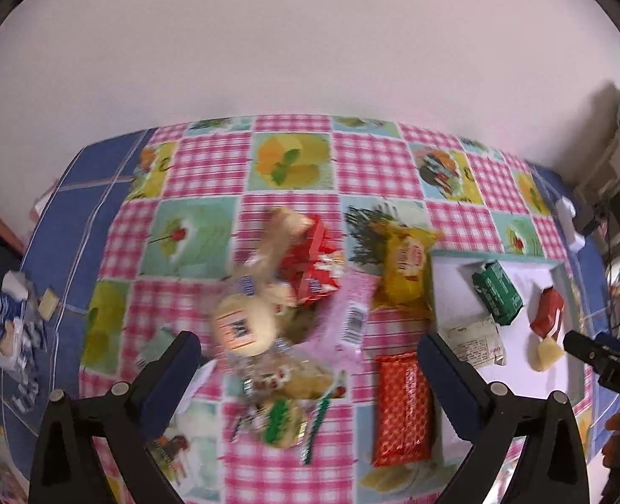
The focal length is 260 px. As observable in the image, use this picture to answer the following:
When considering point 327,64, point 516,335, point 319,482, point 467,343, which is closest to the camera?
point 319,482

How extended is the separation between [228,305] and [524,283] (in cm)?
39.0

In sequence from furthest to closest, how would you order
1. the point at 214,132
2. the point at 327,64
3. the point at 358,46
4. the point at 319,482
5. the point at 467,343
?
the point at 214,132
the point at 327,64
the point at 358,46
the point at 467,343
the point at 319,482

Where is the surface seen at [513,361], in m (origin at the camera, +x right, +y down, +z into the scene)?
(0.256, 0.135, 0.228)

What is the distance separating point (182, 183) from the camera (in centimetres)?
33.4

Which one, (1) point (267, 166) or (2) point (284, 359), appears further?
(1) point (267, 166)

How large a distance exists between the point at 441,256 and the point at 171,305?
31.1 cm

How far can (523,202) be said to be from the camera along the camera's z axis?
36.4 centimetres

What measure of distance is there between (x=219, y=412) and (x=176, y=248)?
193 millimetres

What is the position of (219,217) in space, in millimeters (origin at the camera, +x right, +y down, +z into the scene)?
(-114, -43, 309)

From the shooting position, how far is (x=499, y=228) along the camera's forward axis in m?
0.33

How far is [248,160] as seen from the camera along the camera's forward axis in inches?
13.82

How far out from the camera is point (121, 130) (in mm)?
396

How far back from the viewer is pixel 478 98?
344mm

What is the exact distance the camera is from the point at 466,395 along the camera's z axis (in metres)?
0.06

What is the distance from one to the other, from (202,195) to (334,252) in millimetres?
213

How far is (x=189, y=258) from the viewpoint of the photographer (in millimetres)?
279

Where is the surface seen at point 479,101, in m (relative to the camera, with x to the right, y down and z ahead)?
(0.318, -0.285, 0.347)

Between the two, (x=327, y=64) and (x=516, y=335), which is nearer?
(x=516, y=335)

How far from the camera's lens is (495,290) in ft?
0.81

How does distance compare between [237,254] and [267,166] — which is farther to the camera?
[267,166]

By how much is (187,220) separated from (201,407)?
223 mm

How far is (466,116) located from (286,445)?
1.872 ft
